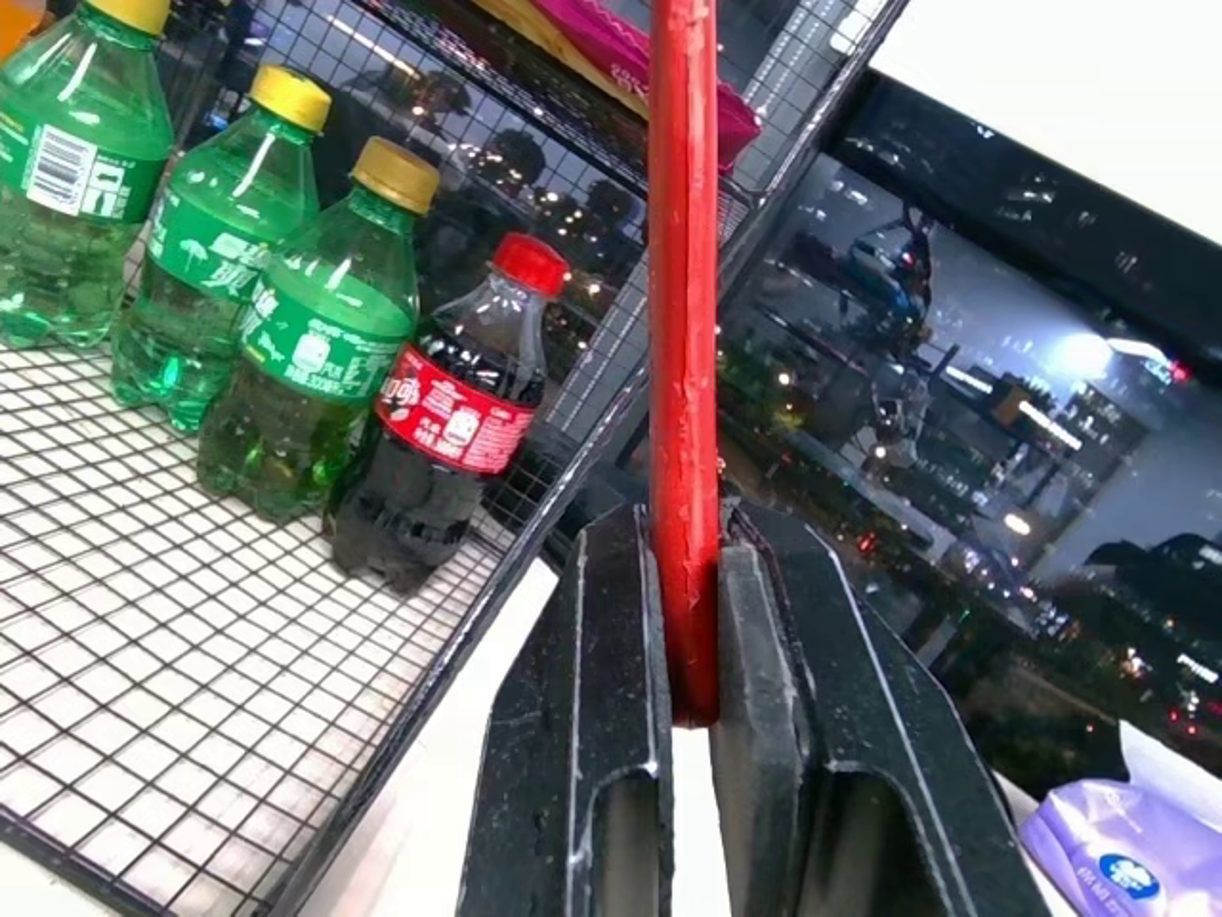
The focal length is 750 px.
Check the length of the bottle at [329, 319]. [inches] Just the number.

6

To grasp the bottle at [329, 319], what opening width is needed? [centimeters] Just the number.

6

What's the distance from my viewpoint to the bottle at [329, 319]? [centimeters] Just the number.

27

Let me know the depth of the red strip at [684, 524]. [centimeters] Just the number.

8

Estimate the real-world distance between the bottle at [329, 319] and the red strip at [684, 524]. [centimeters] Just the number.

23

